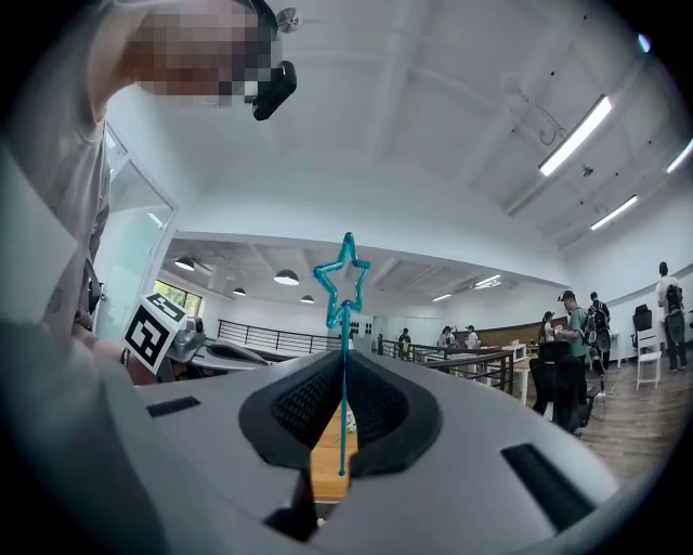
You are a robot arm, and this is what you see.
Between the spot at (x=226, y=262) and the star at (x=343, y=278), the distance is 4.79 m.
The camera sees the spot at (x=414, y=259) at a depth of 1.90 m.
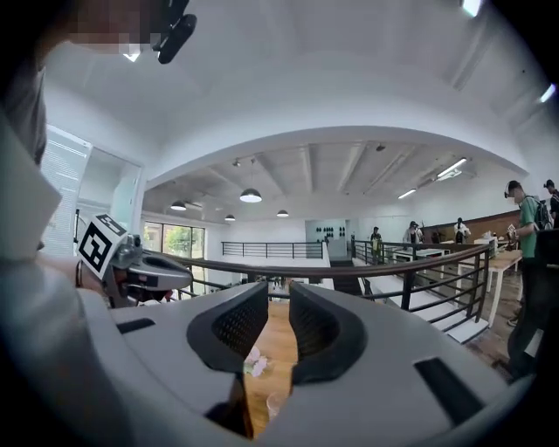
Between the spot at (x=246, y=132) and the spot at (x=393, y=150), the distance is 3.97 m.
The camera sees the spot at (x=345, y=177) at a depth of 4.69 m.
